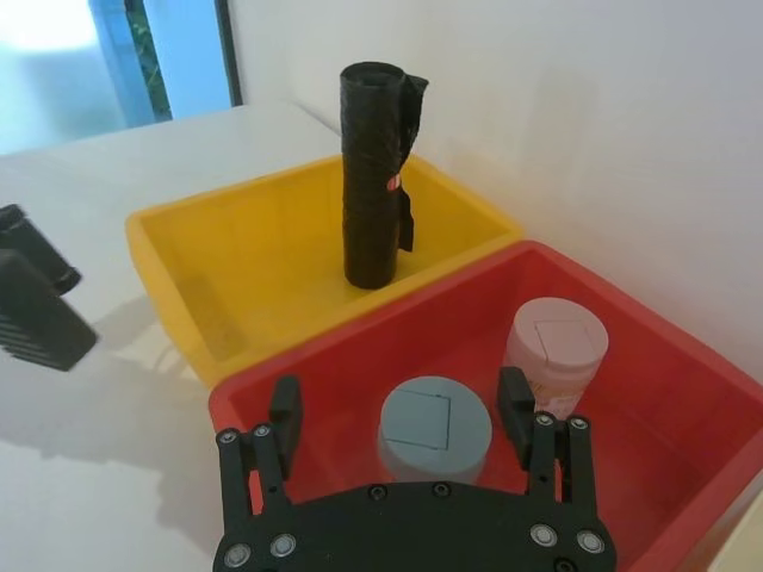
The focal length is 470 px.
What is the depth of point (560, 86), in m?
0.327
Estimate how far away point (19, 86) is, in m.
1.728
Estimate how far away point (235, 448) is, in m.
0.145
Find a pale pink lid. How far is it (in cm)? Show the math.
Position in the image: (560, 340)
Edges: (513, 327), (606, 351)
Apparent span = √((606 − 513)² + (351 − 327)²) = 96 px
Real span ≈ 4.7 cm
Distance = focal length × real span / apparent span = 470 × 4.7 / 96 = 23.0 cm
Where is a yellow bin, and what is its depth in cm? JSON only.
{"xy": [240, 261], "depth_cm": 39.1}
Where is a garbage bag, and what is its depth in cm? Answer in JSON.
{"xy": [383, 98], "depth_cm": 27.4}
